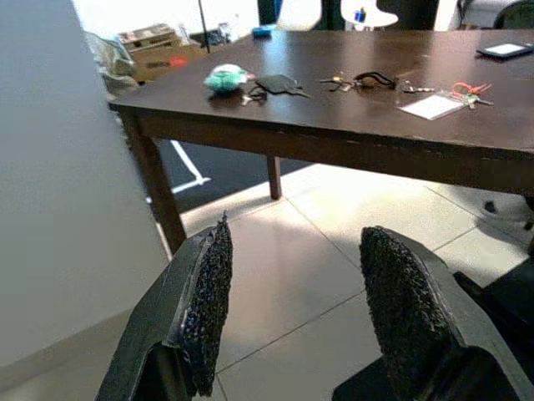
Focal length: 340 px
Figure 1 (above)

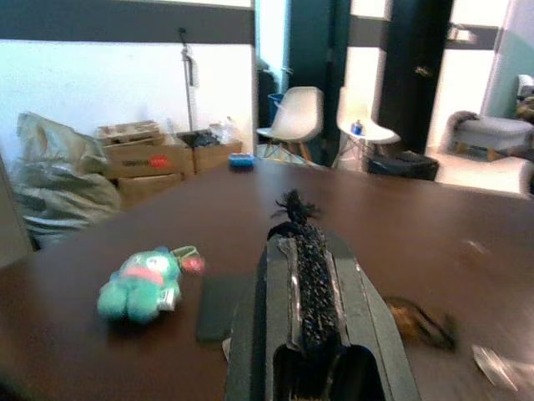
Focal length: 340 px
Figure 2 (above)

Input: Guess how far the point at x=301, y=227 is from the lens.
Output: roughly 104 mm
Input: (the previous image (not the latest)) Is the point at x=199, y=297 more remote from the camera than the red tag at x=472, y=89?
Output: no
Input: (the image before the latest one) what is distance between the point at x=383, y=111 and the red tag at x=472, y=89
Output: roughly 156 mm
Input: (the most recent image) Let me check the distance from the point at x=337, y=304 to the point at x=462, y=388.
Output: roughly 266 mm
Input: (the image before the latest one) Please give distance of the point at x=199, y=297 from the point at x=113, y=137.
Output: roughly 736 mm
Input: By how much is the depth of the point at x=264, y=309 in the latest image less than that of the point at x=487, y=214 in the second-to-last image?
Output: 1066 mm
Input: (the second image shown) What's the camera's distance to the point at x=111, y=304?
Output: roughly 320 mm
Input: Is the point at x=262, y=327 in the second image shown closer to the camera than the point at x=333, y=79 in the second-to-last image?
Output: yes
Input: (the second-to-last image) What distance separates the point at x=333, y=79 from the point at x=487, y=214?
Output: roughly 852 mm
